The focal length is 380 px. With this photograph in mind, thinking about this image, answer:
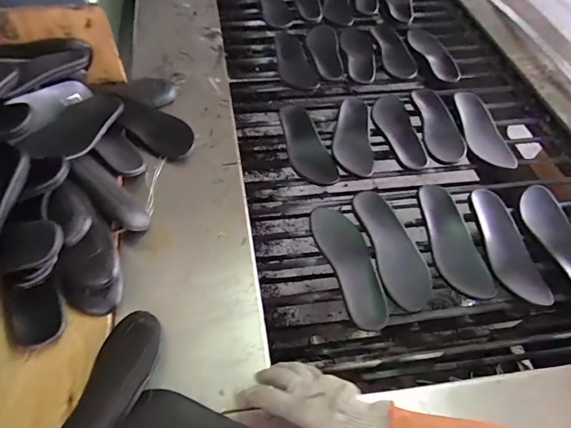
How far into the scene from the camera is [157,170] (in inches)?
29.75

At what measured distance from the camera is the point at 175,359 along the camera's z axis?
54.8 cm

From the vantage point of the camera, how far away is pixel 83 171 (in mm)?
678

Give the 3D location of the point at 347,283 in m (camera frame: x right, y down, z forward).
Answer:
(0.107, 0.122, 0.662)

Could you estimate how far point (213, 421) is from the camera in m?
0.505

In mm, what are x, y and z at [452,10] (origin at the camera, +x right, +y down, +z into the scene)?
(484, -592, 1172)

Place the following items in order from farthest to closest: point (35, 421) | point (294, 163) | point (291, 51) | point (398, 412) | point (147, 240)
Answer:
point (291, 51)
point (294, 163)
point (147, 240)
point (35, 421)
point (398, 412)

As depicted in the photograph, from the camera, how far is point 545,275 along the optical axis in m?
0.752

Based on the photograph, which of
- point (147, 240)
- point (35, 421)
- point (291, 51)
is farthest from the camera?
point (291, 51)

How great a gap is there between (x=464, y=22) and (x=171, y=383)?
1.218 metres

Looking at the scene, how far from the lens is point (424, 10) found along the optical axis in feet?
3.873

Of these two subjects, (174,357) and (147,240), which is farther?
(147,240)

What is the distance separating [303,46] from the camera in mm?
1065

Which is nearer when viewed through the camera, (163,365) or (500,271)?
(163,365)

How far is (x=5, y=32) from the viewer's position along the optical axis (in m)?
0.740

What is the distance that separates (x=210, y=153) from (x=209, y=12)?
1.789 ft

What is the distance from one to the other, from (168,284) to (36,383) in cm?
22.9

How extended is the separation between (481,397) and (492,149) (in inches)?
21.24

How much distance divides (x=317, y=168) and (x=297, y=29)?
1.711ft

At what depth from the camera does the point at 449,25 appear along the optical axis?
117.6 cm

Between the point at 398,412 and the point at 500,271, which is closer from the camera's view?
the point at 398,412

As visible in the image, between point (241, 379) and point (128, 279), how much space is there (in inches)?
10.26

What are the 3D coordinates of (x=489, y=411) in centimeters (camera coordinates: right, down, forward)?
(29.3, 28.7, 55.2)
